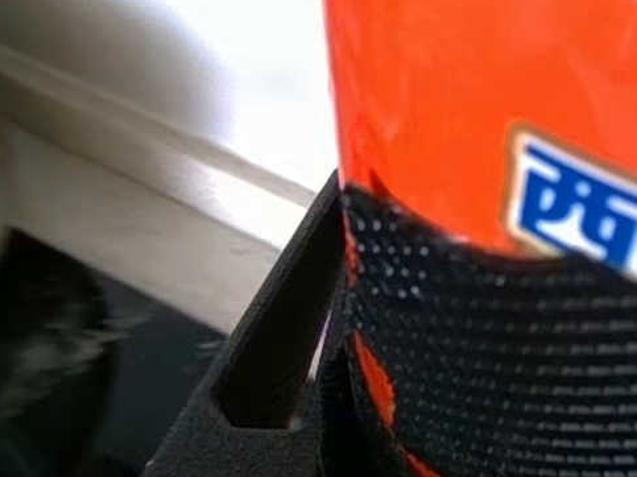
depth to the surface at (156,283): 44 centimeters
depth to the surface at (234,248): 45 centimeters
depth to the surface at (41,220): 47 centimeters
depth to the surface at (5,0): 46 centimeters
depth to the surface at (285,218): 44 centimeters
